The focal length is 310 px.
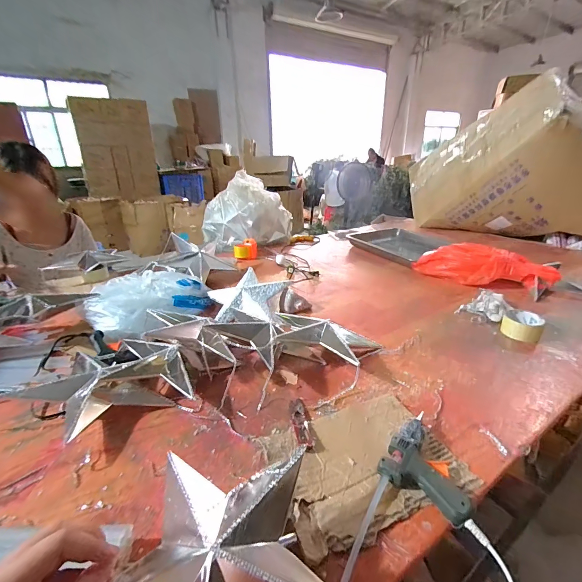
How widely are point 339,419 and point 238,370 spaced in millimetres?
248

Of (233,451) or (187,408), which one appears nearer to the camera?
(233,451)

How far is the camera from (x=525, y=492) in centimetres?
105.6

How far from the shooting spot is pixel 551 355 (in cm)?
68.2

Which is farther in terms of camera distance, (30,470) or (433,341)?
(433,341)

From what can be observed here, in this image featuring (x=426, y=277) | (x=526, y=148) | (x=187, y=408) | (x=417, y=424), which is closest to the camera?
(x=417, y=424)

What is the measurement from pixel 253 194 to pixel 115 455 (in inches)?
45.88

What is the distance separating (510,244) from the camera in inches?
58.44

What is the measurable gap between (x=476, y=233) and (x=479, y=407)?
1372 mm

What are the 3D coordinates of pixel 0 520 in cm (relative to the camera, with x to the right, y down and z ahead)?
(-37.7, 29.8, 40.9)

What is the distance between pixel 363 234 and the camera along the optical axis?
5.223 feet

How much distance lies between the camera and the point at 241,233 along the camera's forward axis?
59.35 inches

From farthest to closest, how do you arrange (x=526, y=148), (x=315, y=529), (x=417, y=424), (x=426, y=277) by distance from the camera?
(x=526, y=148) > (x=426, y=277) > (x=417, y=424) > (x=315, y=529)

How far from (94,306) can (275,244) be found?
3.175ft

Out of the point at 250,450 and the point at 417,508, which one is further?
the point at 250,450

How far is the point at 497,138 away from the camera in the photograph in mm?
1454

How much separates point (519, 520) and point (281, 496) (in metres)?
1.008

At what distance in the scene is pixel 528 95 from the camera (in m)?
1.441

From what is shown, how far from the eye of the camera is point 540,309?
0.872m

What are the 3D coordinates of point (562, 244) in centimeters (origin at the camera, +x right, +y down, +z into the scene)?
(120.1, -20.6, 139.4)

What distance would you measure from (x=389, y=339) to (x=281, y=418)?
35.1 cm

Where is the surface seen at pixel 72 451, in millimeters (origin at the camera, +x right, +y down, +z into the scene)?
(-348, 256, 501)

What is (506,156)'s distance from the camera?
131.7 centimetres
